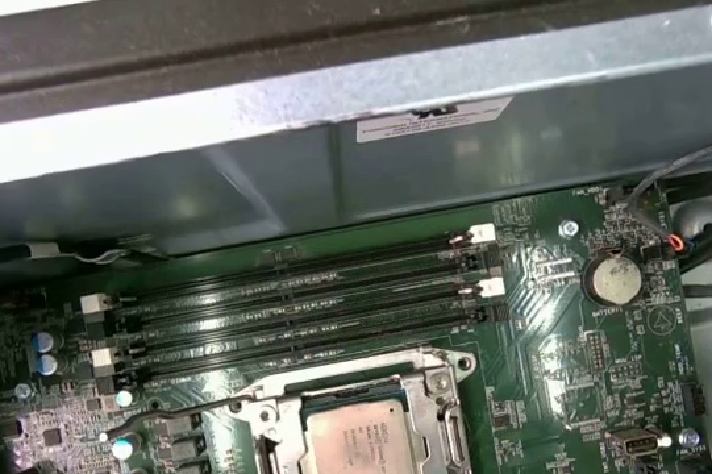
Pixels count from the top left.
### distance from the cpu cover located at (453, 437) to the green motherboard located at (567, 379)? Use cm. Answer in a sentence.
The Euclidean distance from the cpu cover located at (453, 437) to the green motherboard located at (567, 379) measures 5.5cm.

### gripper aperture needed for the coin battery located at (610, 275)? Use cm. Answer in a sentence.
The width of the coin battery located at (610, 275) is 2.4cm.

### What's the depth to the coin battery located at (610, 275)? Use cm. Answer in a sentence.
From the lens, the coin battery located at (610, 275) is about 21.1cm away.

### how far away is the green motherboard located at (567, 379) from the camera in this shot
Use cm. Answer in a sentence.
Looking through the camera, the green motherboard located at (567, 379) is about 21.7cm away.

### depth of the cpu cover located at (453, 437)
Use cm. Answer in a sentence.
In this image, the depth of the cpu cover located at (453, 437) is roughly 20.8cm.

